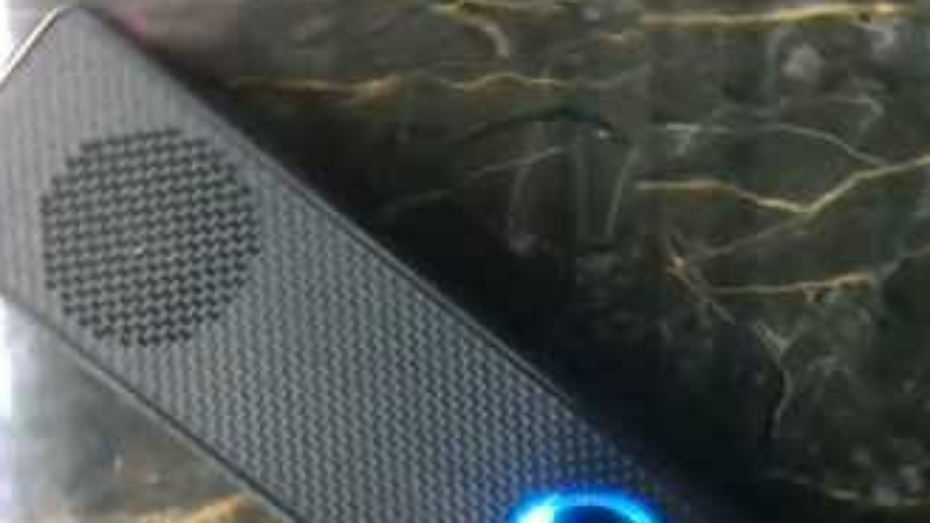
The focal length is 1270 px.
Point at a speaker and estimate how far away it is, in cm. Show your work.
Position in the image: (106, 199)
Opposite edges: (226, 470), (395, 261)
Apparent size = sqrt((395 - 226)^2 + (470 - 261)^2) = 269 px
Actual size ≈ 5.5 cm
Distance = focal length * actual size / apparent size = 1270 * 5.5 / 269 = 26.0 cm
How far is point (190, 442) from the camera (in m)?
0.260
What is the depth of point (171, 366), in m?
0.259
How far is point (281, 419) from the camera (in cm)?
26.0
